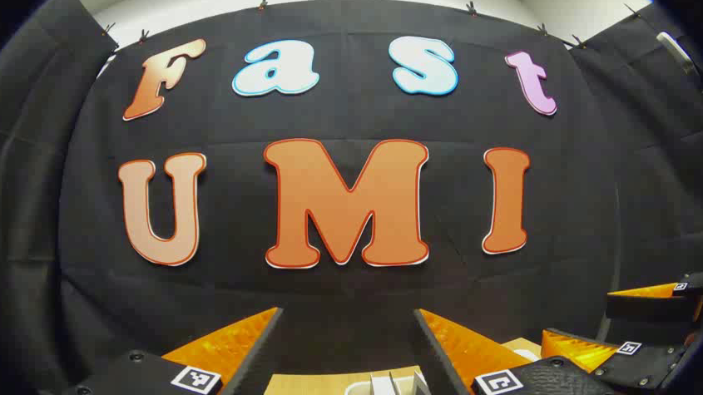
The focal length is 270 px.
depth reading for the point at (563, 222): 63.3 cm
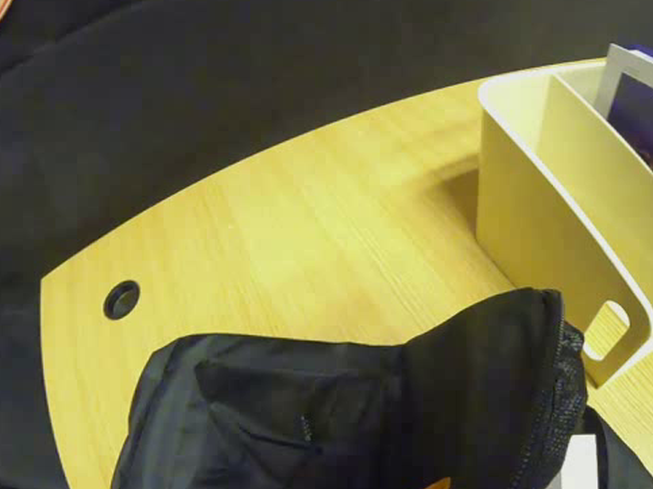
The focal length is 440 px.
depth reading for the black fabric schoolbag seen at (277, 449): 30.0 cm
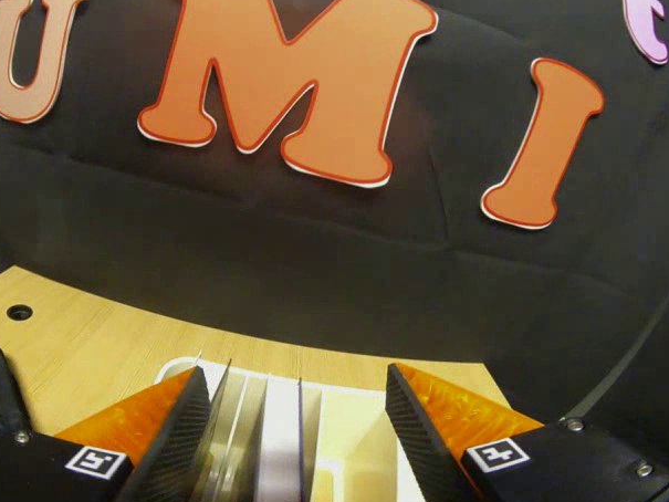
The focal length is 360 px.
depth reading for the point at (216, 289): 56.2 cm
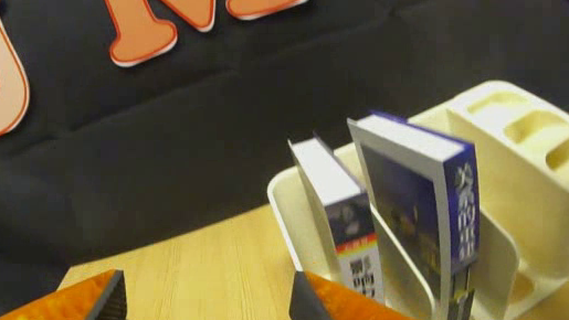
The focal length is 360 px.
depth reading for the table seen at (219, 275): 55.6 cm
